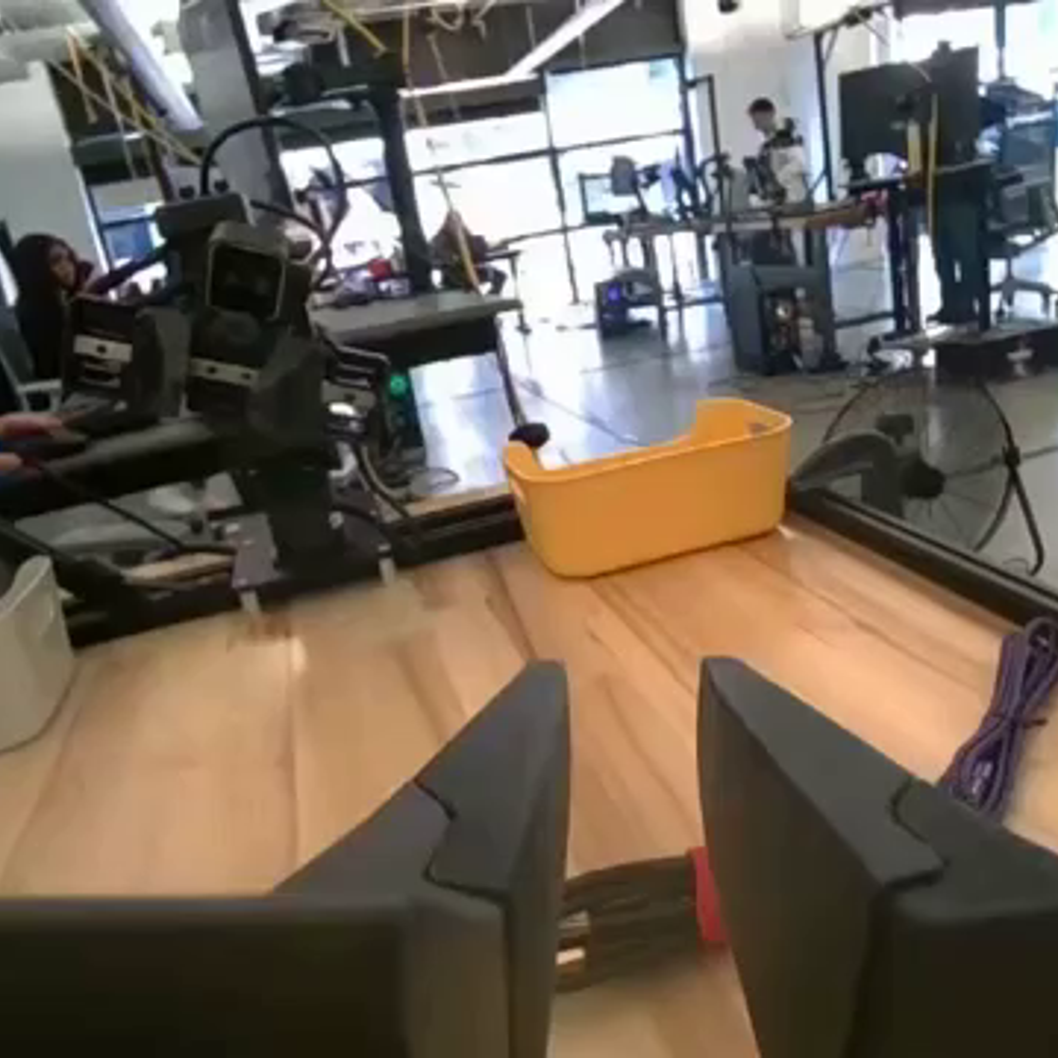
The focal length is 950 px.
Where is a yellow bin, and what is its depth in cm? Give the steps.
Location: (630, 509)
Endpoints: (520, 517), (786, 456)
Apparent size = √((786 - 520)² + (517 - 456)²) = 273 px
Real size ≈ 19.2 cm
Depth = focal length · real size / apparent size = 950 · 19.2 / 273 = 66.8 cm
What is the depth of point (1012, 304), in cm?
455.4
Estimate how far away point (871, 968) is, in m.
0.064
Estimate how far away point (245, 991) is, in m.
0.035
